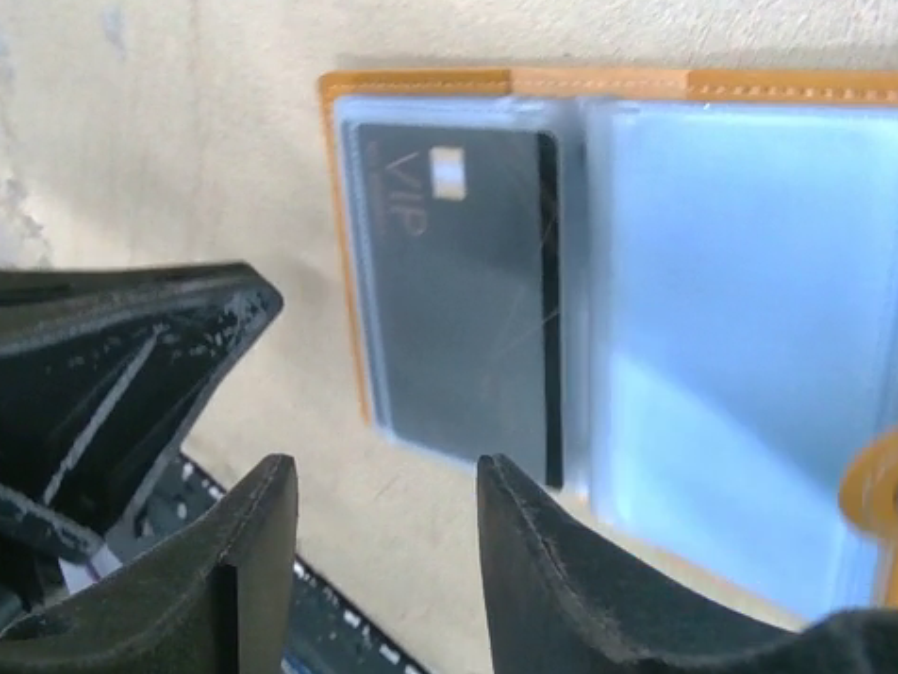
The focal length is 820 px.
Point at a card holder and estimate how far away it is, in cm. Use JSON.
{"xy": [798, 357], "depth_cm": 14.0}
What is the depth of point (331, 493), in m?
0.30
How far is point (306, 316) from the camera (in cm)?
26.4
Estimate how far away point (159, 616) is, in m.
0.08
